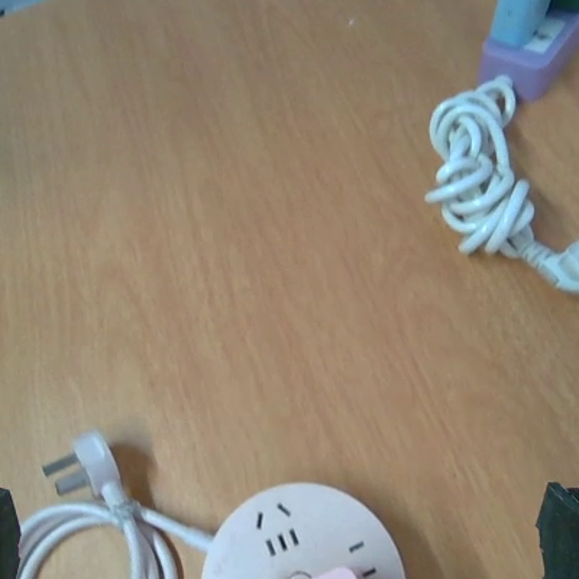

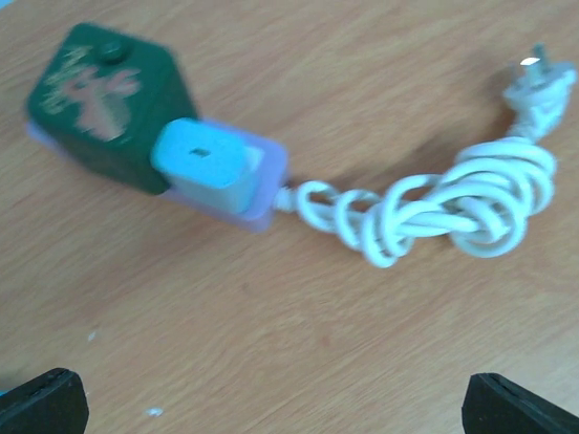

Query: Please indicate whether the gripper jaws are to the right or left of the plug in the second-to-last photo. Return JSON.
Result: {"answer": "right"}
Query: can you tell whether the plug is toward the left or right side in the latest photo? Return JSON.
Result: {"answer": "right"}
